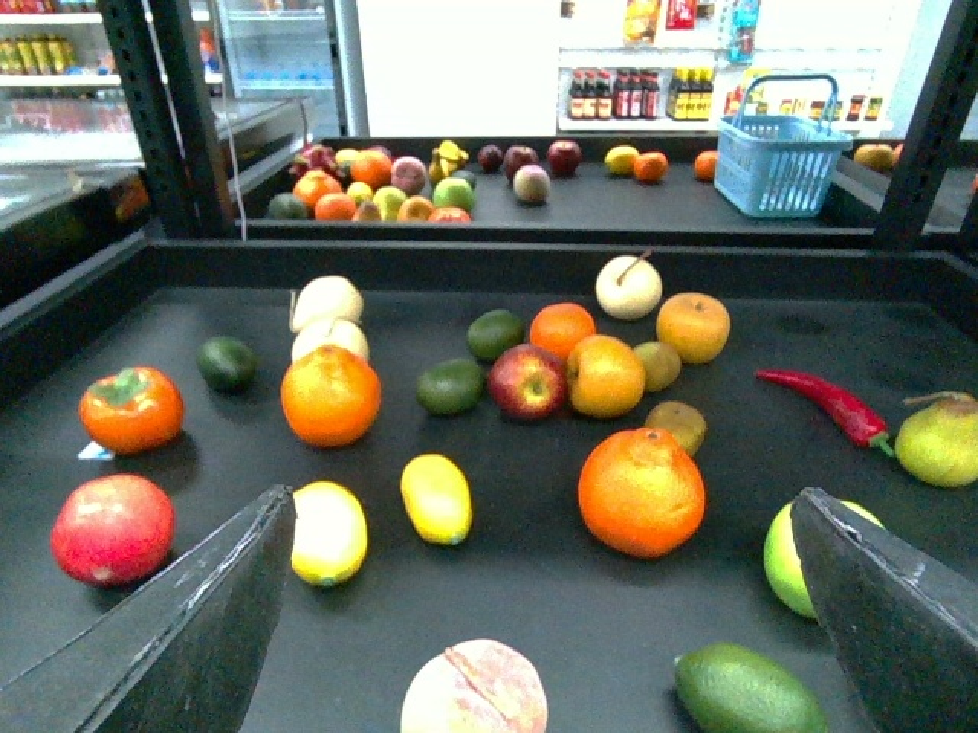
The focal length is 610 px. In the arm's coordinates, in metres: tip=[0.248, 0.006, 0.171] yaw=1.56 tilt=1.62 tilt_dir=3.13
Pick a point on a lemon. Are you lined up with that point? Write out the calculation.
Lemon: at (433, 481)
Going straight down, the gripper lands: below the picture
Gap right in the picture ~ -0.066 m
Gap up in the picture ~ 0.355 m
Picture right, in the arm's axes = (cos(yaw), sin(yaw)) = (cos(1.56), sin(1.56)) = (0.011, 1.000)
Picture up, in the arm's axes = (-sin(yaw), cos(yaw)) = (-1.000, 0.011)
Move = gap right * picture right + gap up * picture up = -0.066 * (0.011, 1.000) + 0.355 * (-1.000, 0.011) = (-0.356, -0.062) m
Goal = tip + move = (0.248, 0.006) + (-0.356, -0.062) = (-0.108, -0.056) m
Length of the move = sqrt((-0.356)**2 + (-0.062)**2) = 0.361 m
Lined up (within 0.02 m)? 0.361 >= 0.02, so no
